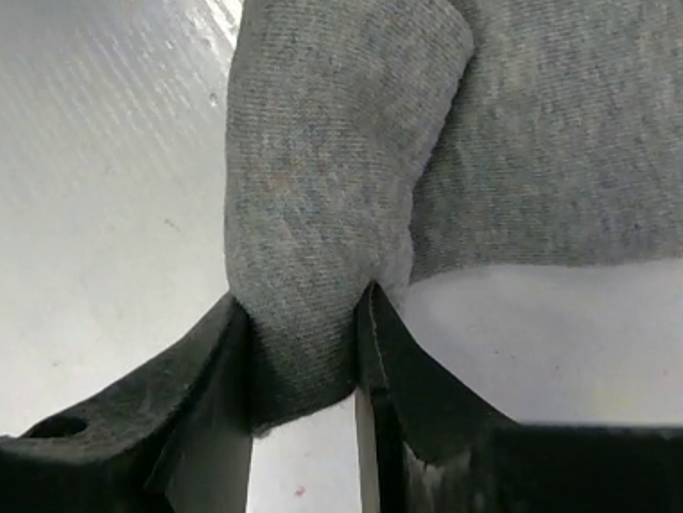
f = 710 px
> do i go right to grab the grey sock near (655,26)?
Yes
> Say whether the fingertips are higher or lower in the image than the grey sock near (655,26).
In the image, the fingertips appear lower than the grey sock near (655,26).
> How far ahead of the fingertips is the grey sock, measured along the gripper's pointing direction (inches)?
Counting only the direction the gripper points, the grey sock is ahead of the jaw tips by 1.4 in.
